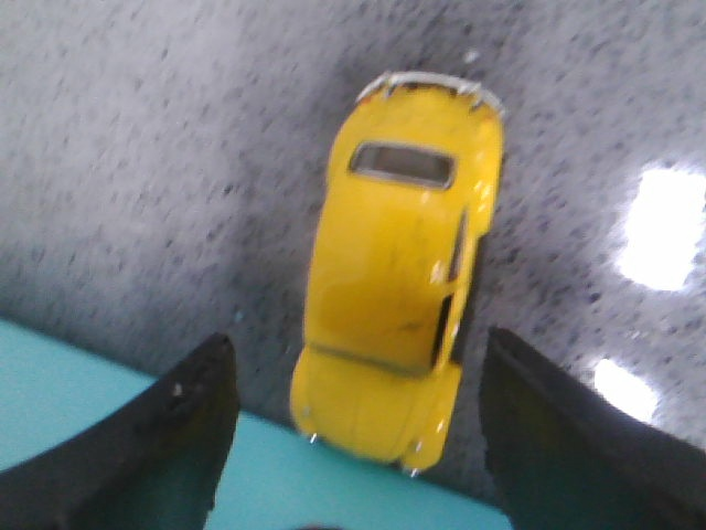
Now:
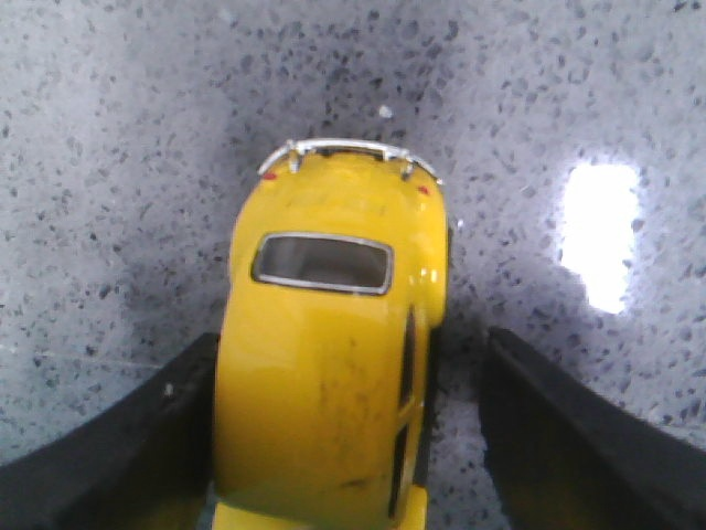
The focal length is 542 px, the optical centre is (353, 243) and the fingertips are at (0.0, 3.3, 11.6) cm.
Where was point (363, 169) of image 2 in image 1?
[440, 99]
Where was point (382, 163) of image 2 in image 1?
[455, 97]
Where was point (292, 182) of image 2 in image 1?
[384, 105]
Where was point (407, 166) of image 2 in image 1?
[476, 99]
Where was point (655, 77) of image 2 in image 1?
[698, 42]
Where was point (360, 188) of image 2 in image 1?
[436, 112]
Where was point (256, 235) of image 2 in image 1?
[354, 142]
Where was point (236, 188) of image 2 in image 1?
[341, 111]
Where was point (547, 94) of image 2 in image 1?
[608, 48]
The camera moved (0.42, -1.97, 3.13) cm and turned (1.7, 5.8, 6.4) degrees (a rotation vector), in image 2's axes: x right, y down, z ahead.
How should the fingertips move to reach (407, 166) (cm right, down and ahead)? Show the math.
In image 1: (476, 99)
Lens distortion: small
With the camera's turn undone = (476, 99) rotated by (-1.7, -5.8, -6.4) degrees = (403, 109)
Disparity in y = 109 - 166 = -57 px
Pixels from centre = 109 - 243 = -134 px
Depth = (focal length * move down - pixels from centre * move ahead) / disparity = (542 * (-1.97) - (-134) * 3.13) / (-57) = (-1067.74 - (-419.42)) / (-57) = -648.32 / (-57) = 11.4 cm
Right of the camera = (x - centre x) * depth / focal length = (407 - 353) * 11.4 / 542 = 1.1 cm
Down from the camera = (y - centre y) * depth / focal length = (166 - 243) * 11.4 / 542 = -1.6 cm
From the fingertips = (right, down, depth) - fingertips = (1.1, -1.6, 11.4) - (0.0, 3.3, 11.6) = (1.1, -4.9, -0.2) cm
Between the fingers? no
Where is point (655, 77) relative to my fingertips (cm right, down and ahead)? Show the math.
In image 1: (698, 42)
Lens distortion: small
With the camera's turn undone = (698, 42) rotated by (-1.7, -5.8, -6.4) degrees = (601, 39)
Disparity in x = 601 - 655 = -54 px
Pixels from centre = 601 - 353 = 248 px
Depth = (focal length * move right - pixels from centre * move ahead) / disparity = (542 * 0.42 - 248 * 3.13) / (-54) = (227.64 - 776.24) / (-54) = -548.6 / (-54) = 10.2 cm
Right of the camera = (x - centre x) * depth / focal length = (655 - 353) * 10.2 / 542 = 5.7 cm
Down from the camera = (y - centre y) * depth / focal length = (77 - 243) * 10.2 / 542 = -3.1 cm
From the fingertips = (right, down, depth) - fingertips = (5.7, -3.1, 10.2) - (0.0, 3.3, 11.6) = (5.7, -6.4, -1.4) cm
Between the fingers? no
